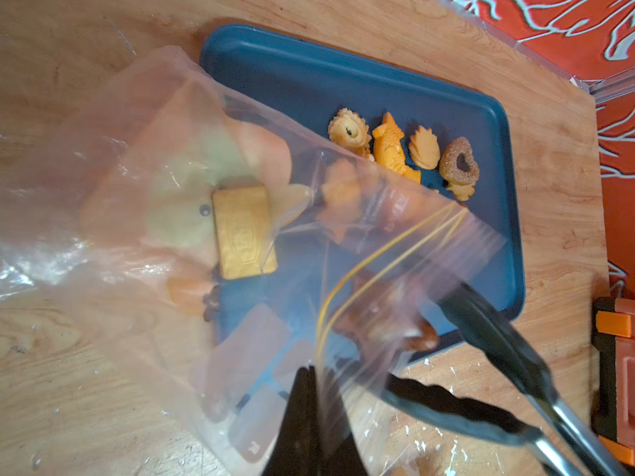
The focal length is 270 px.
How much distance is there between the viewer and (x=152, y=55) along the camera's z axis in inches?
6.91

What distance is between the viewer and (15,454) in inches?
5.58

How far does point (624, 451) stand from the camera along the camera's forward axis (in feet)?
1.345

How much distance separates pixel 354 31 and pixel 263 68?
0.365ft

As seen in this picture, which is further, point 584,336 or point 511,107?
point 584,336

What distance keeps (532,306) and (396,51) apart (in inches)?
14.75

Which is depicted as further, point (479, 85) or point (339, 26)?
point (479, 85)

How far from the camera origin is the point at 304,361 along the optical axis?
0.632ft

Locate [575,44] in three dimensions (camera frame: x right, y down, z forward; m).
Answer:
(0.449, -0.316, 0.450)

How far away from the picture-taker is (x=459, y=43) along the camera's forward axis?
335 mm

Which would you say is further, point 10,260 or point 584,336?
point 584,336

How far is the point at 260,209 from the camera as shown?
0.628 ft

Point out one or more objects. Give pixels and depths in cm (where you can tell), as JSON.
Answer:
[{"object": "rectangular yellow cookie", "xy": [245, 230], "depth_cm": 18.9}, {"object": "clear resealable bag", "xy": [181, 186]}]

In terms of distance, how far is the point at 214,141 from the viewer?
185 mm

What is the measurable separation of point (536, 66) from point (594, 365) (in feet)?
1.607

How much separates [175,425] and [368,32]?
35.1 centimetres

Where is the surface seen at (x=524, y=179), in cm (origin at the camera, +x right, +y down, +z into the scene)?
(31.0, -8.2, 39.4)

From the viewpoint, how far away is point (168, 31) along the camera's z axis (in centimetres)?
18.1
